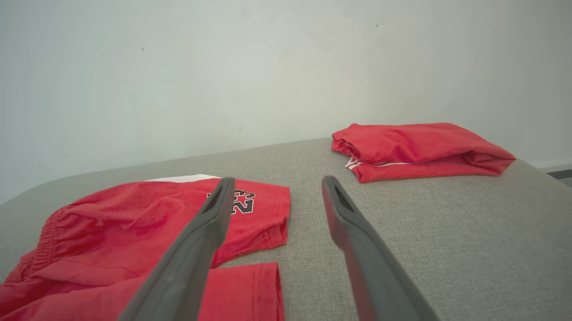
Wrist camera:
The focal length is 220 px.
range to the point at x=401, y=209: 9.8 in
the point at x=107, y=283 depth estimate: 7.7 in
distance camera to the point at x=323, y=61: 21.4 in
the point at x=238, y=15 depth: 19.7 in
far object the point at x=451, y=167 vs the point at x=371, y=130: the point at x=371, y=130
